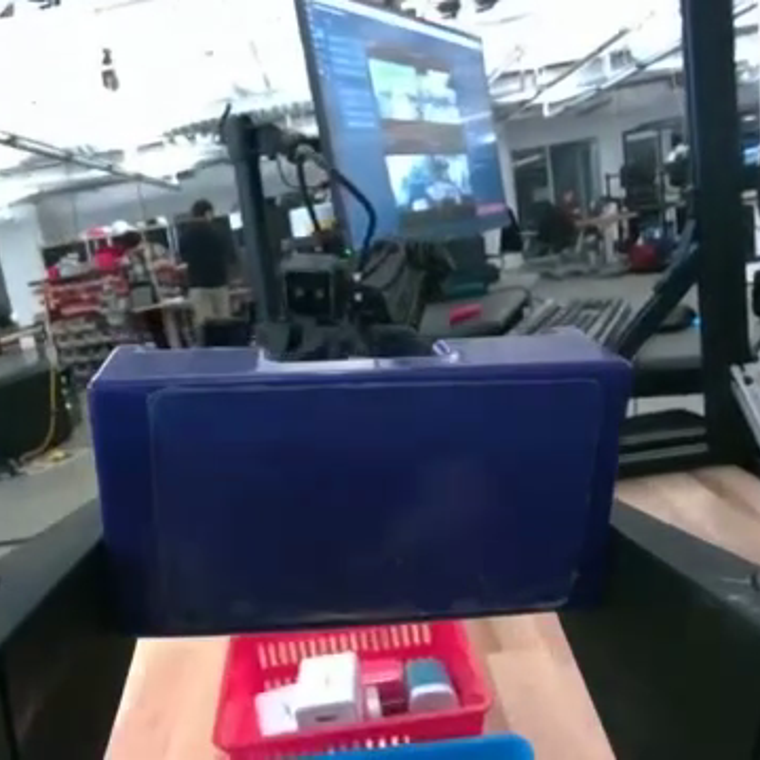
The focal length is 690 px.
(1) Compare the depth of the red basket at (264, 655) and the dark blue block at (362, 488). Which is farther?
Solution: red basket
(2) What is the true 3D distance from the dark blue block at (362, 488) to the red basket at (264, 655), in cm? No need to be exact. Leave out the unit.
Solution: 42
